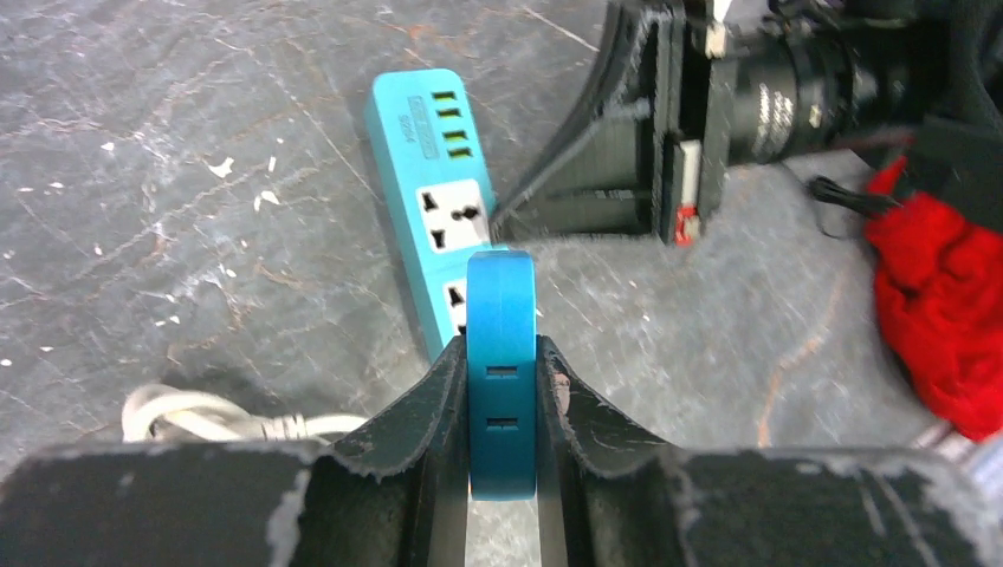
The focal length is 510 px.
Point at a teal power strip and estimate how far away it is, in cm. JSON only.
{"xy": [419, 117], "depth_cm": 26.0}
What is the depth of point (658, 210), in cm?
23.4
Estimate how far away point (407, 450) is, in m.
0.074
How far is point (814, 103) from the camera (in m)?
0.208
